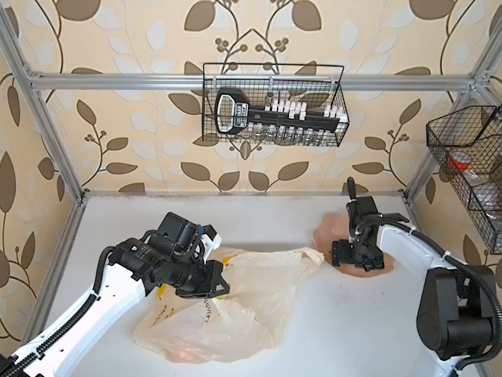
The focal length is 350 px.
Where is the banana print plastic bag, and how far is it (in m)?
(241, 323), 0.719 m
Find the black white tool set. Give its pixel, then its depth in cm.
(264, 120), 85.4 cm
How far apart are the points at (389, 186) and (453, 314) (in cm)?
81.8
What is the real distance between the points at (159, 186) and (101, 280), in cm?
78.4
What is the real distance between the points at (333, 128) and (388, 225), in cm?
31.6
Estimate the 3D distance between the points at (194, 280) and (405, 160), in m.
0.89
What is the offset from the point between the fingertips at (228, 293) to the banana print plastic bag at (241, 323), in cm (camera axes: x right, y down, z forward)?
2.6, 5.8, -2.1
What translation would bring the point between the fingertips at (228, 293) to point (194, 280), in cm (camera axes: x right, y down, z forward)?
-6.4, -4.1, -9.7
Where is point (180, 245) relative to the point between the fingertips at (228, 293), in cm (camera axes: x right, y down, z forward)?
-8.6, -10.9, -13.5
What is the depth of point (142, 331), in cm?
83.3
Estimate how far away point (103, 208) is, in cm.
121.3
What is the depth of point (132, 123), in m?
1.05
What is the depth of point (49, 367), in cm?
41.6
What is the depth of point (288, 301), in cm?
92.7
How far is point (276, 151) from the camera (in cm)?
112.2
